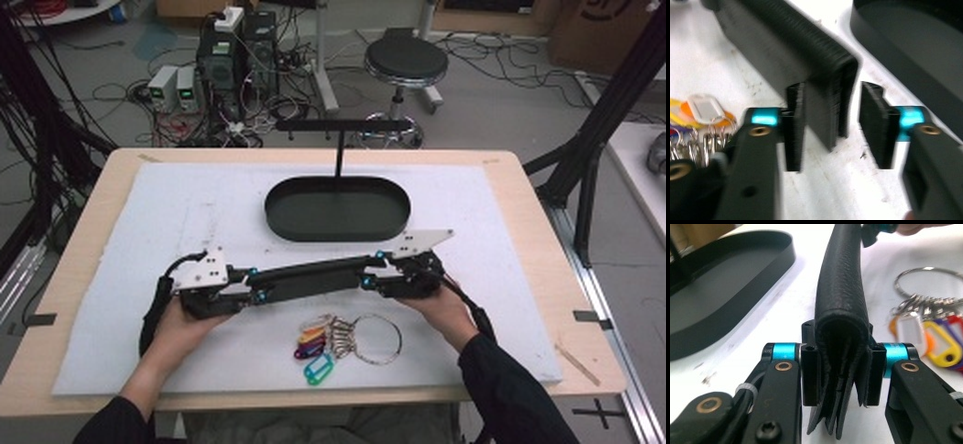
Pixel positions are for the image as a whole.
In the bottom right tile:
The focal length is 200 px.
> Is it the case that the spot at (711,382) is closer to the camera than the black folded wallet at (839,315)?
No.
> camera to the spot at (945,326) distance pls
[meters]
The depth is 0.167 m.
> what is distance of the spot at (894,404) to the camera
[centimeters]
7.7 cm.
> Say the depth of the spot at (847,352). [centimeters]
I'd estimate 8.1 cm.
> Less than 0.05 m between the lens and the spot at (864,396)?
No.
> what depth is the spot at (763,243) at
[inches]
Its depth is about 14.9 in.
